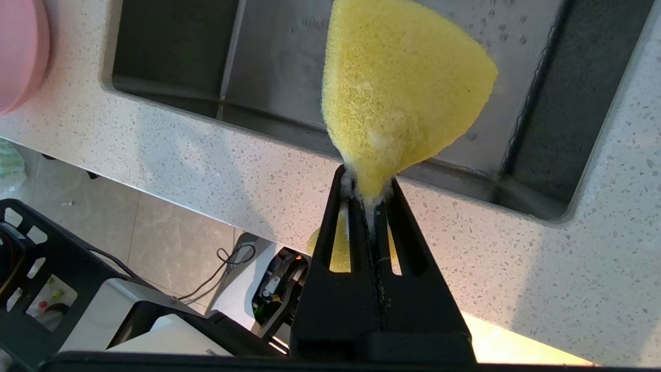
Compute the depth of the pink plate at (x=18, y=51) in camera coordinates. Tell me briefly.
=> 0.394 metres.
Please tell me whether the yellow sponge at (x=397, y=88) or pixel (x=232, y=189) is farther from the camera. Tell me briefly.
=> Pixel (x=232, y=189), it's more distant.
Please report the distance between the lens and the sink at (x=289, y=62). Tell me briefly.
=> The depth is 0.552 metres.
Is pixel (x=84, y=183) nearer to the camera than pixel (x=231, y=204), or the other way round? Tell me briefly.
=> Pretty sure it's pixel (x=231, y=204).
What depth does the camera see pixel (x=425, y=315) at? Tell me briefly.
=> Roughly 0.072 metres.
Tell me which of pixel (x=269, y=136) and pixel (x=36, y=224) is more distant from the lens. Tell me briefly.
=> It would be pixel (x=36, y=224).
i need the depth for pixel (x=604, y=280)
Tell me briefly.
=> Depth: 0.274 metres.
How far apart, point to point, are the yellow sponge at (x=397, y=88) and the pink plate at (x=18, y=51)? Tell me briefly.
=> approx 0.511 metres
